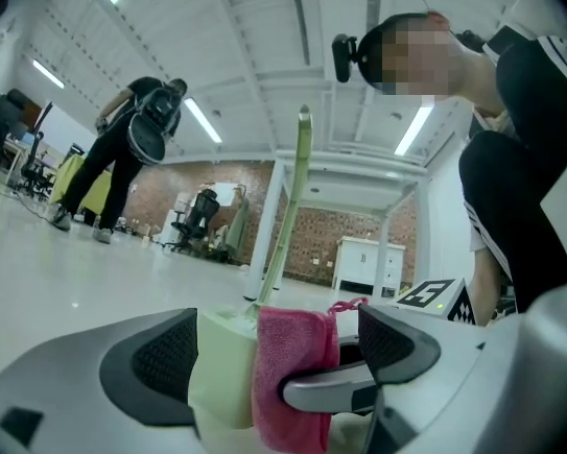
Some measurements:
[request] Can you tell me which is farther away, the spot at [297, 229] or the spot at [303, 204]?
[reply] Looks like the spot at [297, 229].
[request] Can you tell me which is farther away, the spot at [372, 210] or the spot at [229, 263]?
[reply] Looks like the spot at [229, 263].
[request] Can you tell me which is farther away, the spot at [315, 240] or the spot at [374, 271]?
[reply] Looks like the spot at [315, 240].
[request] Is it more than 20 ft from the camera to the spot at [251, 141]? Return a boolean.
[reply] False
